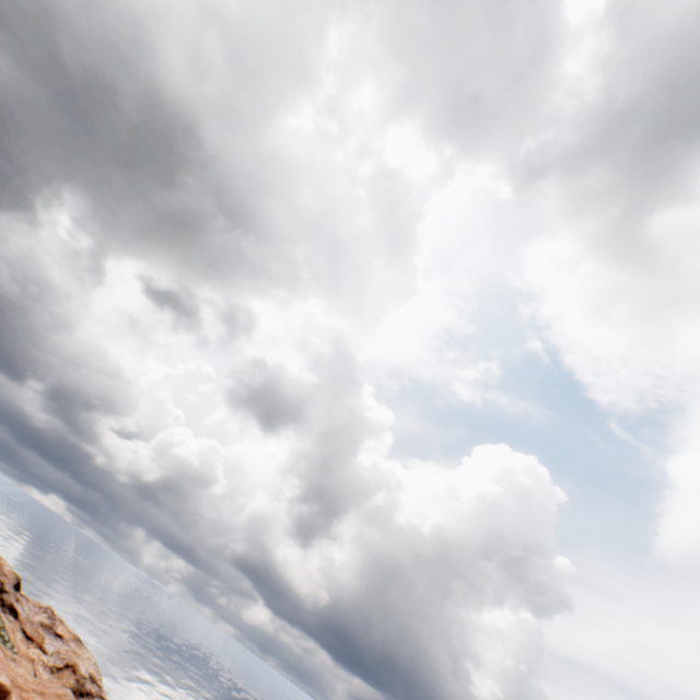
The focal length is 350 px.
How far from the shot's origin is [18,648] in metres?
34.7

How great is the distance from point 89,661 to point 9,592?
1338 cm

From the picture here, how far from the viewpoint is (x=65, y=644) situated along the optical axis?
40500 mm

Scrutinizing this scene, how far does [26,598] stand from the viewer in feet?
130

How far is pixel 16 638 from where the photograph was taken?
35312 millimetres

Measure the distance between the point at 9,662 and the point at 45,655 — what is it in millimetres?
6814

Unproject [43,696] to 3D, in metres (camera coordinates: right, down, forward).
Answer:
(-26.57, 29.98, 30.31)

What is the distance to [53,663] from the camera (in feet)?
123

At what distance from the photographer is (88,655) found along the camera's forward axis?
140 feet

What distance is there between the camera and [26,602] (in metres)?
39.3

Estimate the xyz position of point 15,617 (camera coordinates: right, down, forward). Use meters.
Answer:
(-35.26, 28.22, 36.94)

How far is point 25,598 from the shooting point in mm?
39344

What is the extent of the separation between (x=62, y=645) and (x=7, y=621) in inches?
318

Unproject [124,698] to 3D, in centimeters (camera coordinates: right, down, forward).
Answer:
(-4820, 7434, 7469)

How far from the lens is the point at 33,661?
114 feet
